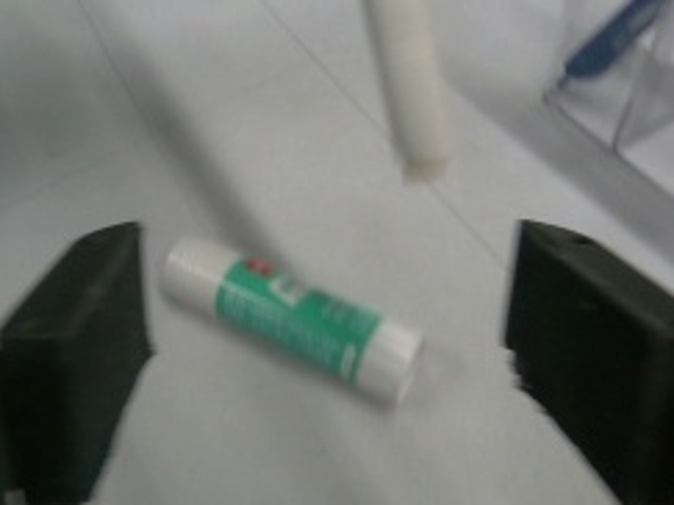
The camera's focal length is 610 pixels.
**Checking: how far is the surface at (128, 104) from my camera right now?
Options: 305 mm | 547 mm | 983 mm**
305 mm

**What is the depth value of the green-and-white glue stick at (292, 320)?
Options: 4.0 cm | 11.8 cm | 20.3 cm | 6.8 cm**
20.3 cm

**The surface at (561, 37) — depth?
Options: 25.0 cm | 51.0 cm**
25.0 cm

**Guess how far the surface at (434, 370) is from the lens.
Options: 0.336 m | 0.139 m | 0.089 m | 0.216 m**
0.216 m

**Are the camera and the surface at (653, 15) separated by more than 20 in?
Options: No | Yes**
No

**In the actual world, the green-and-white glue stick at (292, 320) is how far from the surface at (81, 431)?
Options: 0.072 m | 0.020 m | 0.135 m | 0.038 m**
0.135 m

